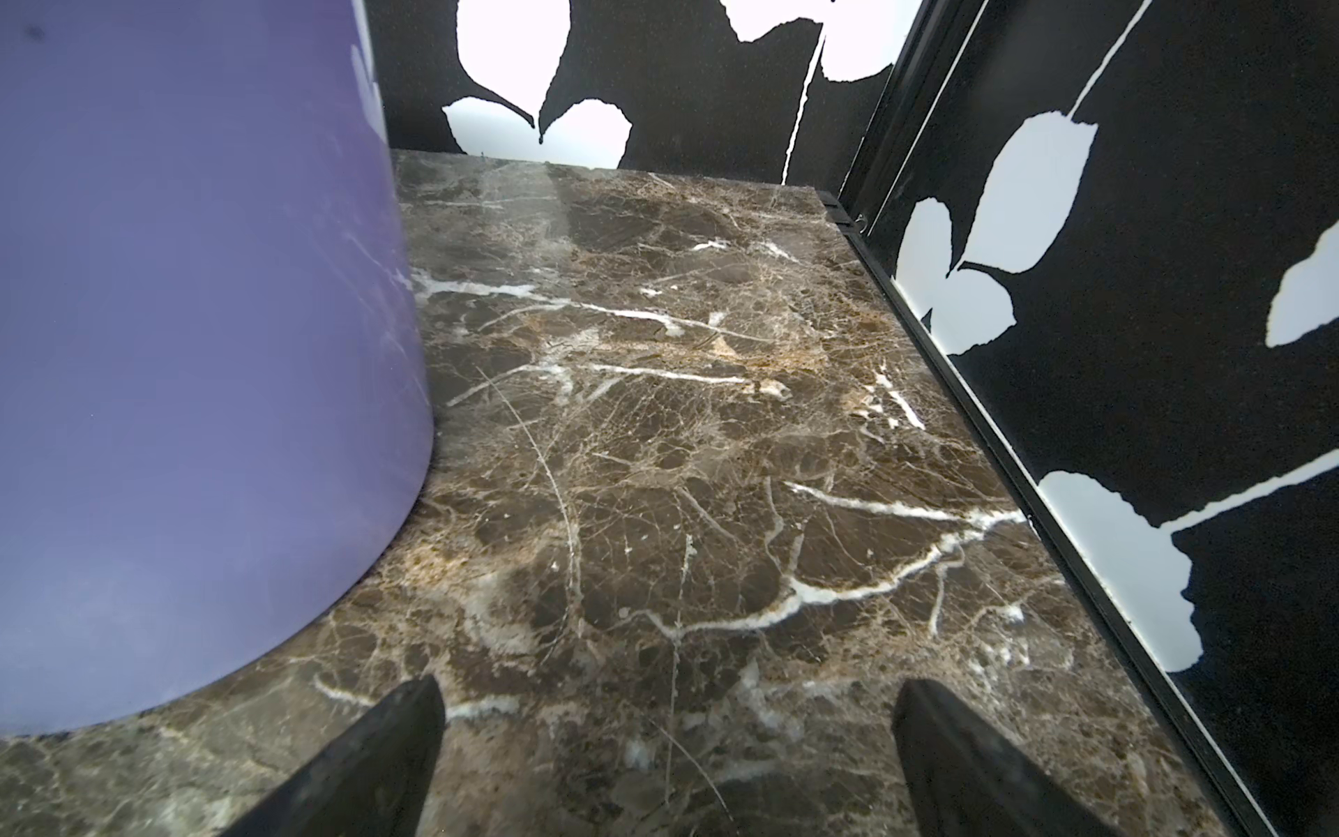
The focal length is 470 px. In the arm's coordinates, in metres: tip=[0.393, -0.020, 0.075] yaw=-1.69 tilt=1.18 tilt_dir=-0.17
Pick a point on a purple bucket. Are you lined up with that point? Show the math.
Purple bucket: pixel (216, 416)
Going straight down, the gripper lands at: (638, 756)
Offset right in the picture ≈ -0.094 m
Offset up in the picture ≈ 0.038 m
Picture right, in the arm's axes = (cos(yaw), sin(yaw)) = (cos(-1.69), sin(-1.69)) = (-0.119, -0.993)
Picture up, in the arm's axes = (-sin(yaw), cos(yaw)) = (0.993, -0.119)
Move = offset right × picture right + offset up × picture up = -0.094 × (-0.119, -0.993) + 0.038 × (0.993, -0.119) = (0.049, 0.089) m
New position = tip + move = (0.393, -0.020) + (0.049, 0.089) = (0.442, 0.069) m
Length of the move = √(0.049² + 0.089²) = 0.102 m
Lined up (within 0.02 m)? 0.102 ≥ 0.02, so no
